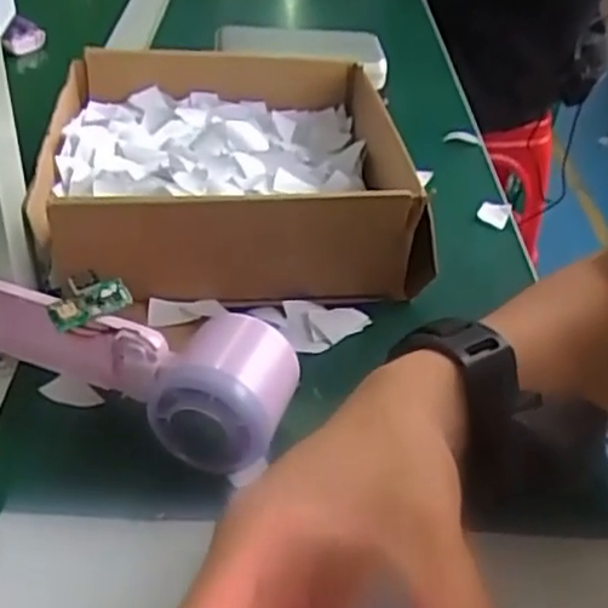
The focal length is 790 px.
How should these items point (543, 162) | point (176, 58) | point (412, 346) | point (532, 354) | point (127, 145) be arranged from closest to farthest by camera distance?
point (412, 346), point (532, 354), point (127, 145), point (176, 58), point (543, 162)

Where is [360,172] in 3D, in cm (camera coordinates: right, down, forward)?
(3.9, -9.1, 55.0)

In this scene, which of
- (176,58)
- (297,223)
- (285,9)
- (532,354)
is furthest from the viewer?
(285,9)

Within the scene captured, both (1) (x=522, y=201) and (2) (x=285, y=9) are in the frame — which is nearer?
(2) (x=285, y=9)

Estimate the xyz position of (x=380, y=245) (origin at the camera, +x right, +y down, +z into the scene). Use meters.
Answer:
(0.044, -0.033, 0.450)

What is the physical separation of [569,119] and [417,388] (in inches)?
56.15

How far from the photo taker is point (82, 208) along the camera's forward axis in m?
0.403

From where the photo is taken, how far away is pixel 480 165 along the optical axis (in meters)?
0.666

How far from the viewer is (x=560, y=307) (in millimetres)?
362

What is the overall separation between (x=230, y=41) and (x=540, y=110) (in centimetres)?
103.9

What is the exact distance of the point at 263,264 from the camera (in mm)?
444

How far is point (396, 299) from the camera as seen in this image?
1.564 feet

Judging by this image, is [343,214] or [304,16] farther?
[304,16]

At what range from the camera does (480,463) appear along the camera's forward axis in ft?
1.037

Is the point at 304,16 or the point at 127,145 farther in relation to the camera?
the point at 304,16

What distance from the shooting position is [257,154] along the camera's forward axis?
535 millimetres

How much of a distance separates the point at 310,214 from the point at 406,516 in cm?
22.9

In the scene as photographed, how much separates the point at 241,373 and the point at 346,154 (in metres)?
0.236

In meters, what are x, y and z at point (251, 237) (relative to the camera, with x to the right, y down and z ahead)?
(-0.028, -0.036, 0.430)

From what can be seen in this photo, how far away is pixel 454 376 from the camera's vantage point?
299mm

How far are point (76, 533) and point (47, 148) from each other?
0.240 metres

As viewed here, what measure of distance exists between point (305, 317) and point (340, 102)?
0.229m

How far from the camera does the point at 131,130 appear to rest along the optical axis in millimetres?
523
